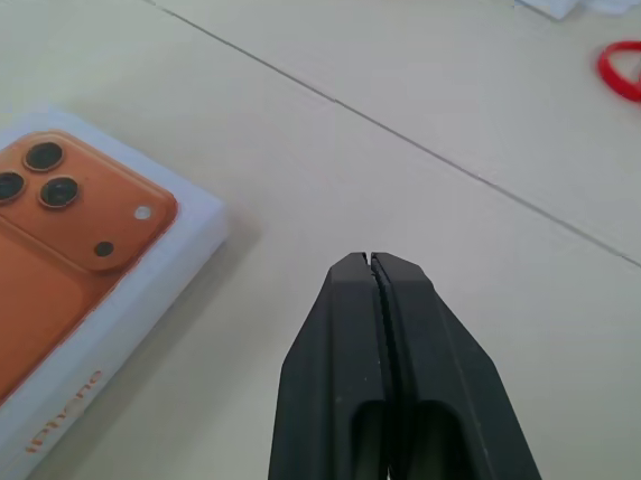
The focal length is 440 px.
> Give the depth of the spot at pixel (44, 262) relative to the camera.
Close to 15.9 centimeters.
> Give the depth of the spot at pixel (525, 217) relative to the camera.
Close to 23.7 centimeters.
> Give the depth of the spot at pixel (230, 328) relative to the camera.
Close to 18.4 centimeters.
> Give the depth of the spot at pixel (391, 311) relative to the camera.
Close to 7.1 centimeters.
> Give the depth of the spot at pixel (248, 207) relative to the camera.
Close to 21.8 centimeters.
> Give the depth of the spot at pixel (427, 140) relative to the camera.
Close to 26.1 centimeters.
